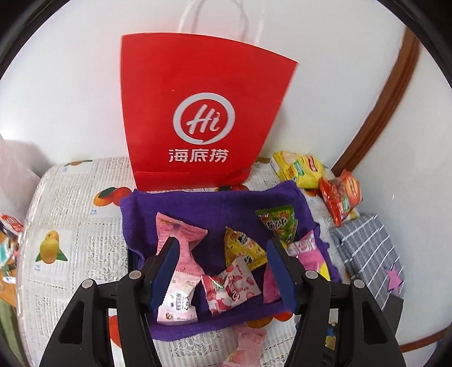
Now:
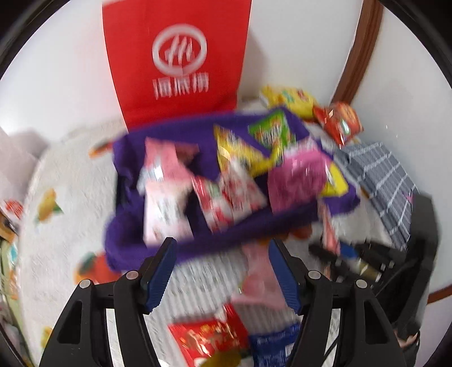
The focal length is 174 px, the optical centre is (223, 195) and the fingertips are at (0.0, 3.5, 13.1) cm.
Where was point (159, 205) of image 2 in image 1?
[172, 295]
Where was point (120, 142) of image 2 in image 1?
[129, 206]
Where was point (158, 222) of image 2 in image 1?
[170, 307]
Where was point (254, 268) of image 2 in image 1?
[242, 345]
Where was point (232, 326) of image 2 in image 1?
out of view
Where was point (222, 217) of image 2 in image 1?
[222, 305]
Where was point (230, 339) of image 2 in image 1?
out of view
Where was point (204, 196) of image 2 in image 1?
[210, 290]
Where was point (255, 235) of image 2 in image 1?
[246, 319]
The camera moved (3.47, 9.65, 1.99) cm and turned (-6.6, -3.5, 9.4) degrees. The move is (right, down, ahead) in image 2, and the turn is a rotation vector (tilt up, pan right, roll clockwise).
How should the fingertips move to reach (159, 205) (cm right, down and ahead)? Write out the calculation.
Same point in image 1: (172, 295)
Lens distortion: too large to triangulate
Depth by eye ~ 17.2 cm
Right of the camera ~ -6.6 cm
Down from the camera ~ 0.9 cm
From the fingertips = (right, down, depth) - fingertips = (-6.6, 0.9, 17.2) - (0.0, 3.5, 13.1) = (-6.6, -2.6, 4.1) cm
Between the fingers? no
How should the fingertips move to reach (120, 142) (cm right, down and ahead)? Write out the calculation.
Same point in image 1: (129, 206)
Lens distortion: too large to triangulate
Depth by eye ~ 22.8 cm
Right of the camera ~ -16.1 cm
Down from the camera ~ -8.3 cm
From the fingertips = (right, down, depth) - fingertips = (-16.1, -8.3, 22.8) - (0.0, 3.5, 13.1) = (-16.1, -11.8, 9.7) cm
Between the fingers? no
